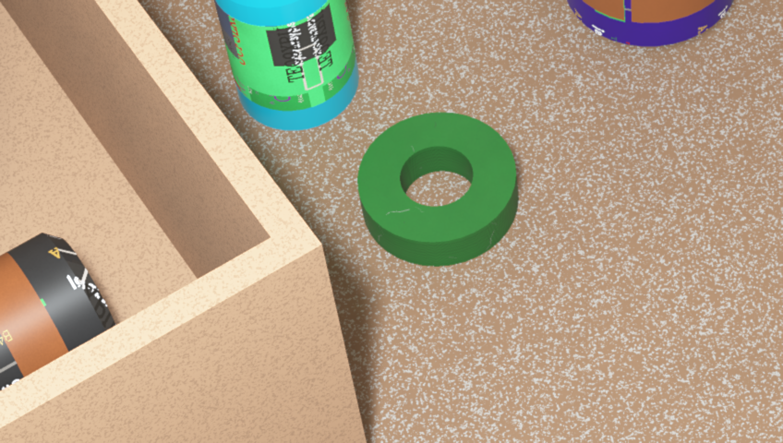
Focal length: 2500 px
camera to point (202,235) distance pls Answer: 101.7cm
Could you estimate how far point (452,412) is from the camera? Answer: 103.9cm
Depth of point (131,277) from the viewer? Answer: 109.0cm
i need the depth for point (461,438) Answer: 103.1cm
